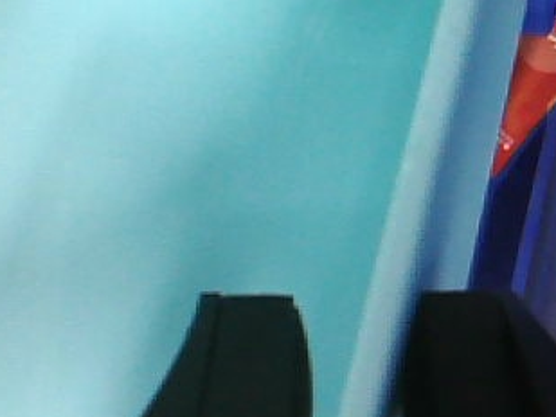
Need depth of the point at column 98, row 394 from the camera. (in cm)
23.1 cm
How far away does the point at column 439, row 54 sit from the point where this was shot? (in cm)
11.8 cm
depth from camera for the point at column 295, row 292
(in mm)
232 mm
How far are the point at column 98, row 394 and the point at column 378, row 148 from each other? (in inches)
3.7 in
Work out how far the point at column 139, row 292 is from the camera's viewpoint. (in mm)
233 mm
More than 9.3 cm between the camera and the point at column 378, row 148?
Yep
